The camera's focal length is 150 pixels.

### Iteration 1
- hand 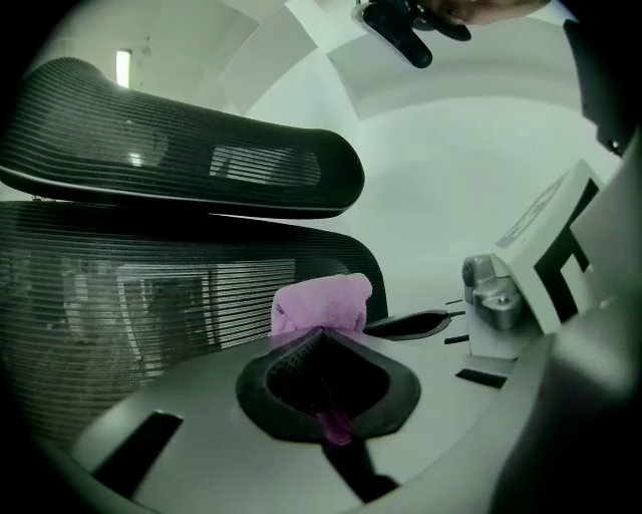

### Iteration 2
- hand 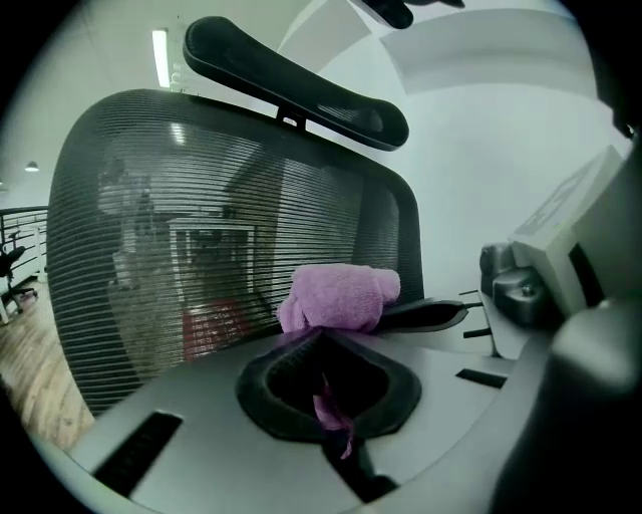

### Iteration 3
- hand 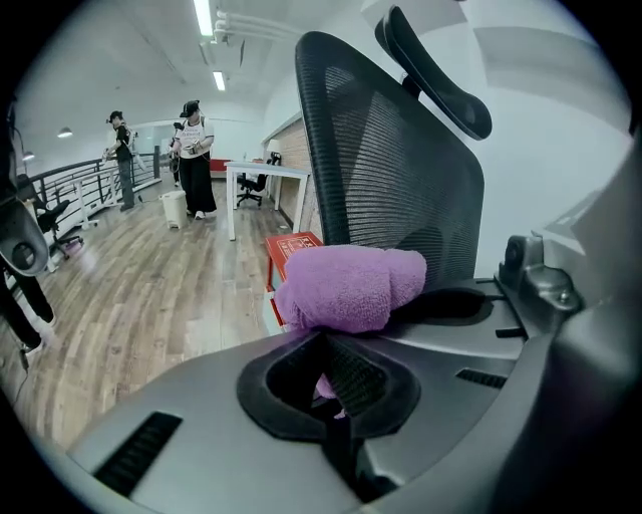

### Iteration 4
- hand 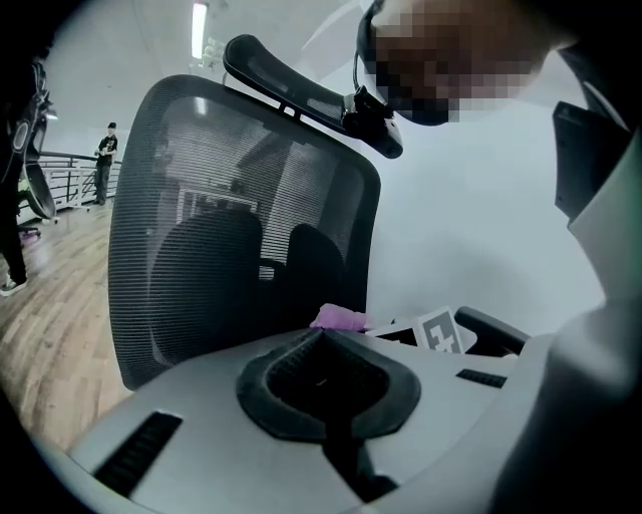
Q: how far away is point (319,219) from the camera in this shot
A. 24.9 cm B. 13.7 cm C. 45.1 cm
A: A. 24.9 cm
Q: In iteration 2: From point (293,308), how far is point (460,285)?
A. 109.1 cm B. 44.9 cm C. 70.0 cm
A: B. 44.9 cm
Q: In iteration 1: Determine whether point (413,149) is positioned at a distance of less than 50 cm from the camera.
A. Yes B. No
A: A. Yes
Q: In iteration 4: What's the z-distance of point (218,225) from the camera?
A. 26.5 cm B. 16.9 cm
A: B. 16.9 cm
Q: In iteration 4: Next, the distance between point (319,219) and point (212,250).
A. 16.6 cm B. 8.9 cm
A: A. 16.6 cm
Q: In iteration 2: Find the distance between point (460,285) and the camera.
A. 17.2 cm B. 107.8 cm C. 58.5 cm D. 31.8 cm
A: D. 31.8 cm
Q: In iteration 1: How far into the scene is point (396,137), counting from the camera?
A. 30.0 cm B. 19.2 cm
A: A. 30.0 cm
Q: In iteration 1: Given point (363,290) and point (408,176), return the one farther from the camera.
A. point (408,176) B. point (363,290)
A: A. point (408,176)
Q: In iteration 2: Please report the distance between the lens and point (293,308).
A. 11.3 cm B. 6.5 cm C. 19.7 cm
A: A. 11.3 cm
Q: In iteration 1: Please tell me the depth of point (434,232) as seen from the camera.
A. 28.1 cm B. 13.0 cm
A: A. 28.1 cm
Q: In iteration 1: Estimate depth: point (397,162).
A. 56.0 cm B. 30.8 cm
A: B. 30.8 cm
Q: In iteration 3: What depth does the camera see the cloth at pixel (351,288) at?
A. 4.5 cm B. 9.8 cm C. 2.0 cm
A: B. 9.8 cm
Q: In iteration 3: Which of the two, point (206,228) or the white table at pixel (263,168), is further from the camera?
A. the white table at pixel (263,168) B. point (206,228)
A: B. point (206,228)
